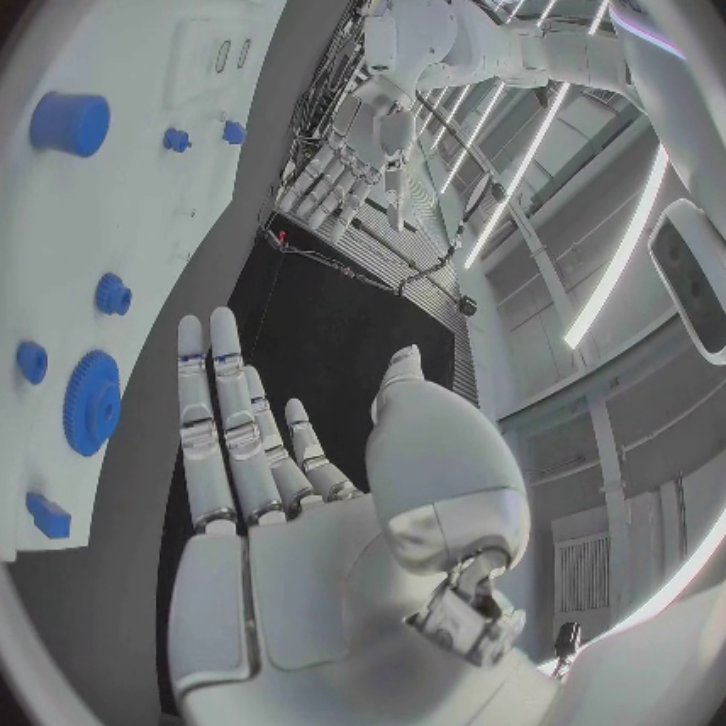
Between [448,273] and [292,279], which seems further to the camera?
[448,273]

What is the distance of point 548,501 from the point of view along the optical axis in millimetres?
1770

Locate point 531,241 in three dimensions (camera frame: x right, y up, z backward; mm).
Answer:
(1942, 1126, -2072)

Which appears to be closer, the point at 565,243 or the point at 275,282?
the point at 275,282

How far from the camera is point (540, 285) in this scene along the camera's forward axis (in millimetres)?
2426

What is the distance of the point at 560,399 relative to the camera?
59.09 inches

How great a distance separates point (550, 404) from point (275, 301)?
2.163 meters

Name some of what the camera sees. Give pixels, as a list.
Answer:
- gear (90, 401)

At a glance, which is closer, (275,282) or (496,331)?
(275,282)

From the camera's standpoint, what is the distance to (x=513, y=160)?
2.907 meters

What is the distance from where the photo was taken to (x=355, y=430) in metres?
0.980

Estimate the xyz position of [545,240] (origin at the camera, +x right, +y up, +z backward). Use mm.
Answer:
(2457, 1337, -2335)

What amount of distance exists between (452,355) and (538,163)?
3400 millimetres

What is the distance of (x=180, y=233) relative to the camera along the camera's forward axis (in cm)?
17.8

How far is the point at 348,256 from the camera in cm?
113.5

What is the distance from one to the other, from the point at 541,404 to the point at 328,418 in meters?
1.877

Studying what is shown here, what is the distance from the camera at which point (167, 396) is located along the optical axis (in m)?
0.266

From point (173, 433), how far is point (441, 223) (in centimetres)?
343.9
